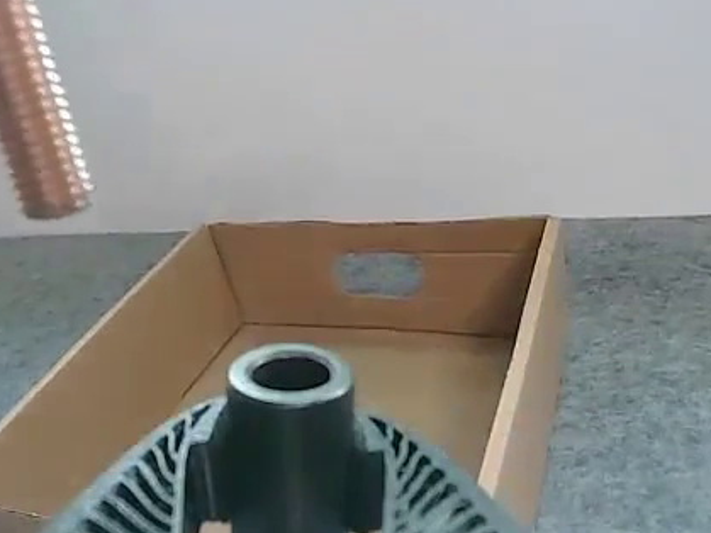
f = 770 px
Query: I need to know: is the black sleeve located at x=285, y=527 nearer the camera than the point at x=258, y=185 is? Yes or no?
Result: yes
Query: I need to know: is the point at x=521, y=243 nearer the camera than the point at x=33, y=70 is? Yes or no?
Result: no
Query: I need to know: is the point at x=469, y=189 nearer the camera than the point at x=574, y=313 is? Yes or no?
Result: no
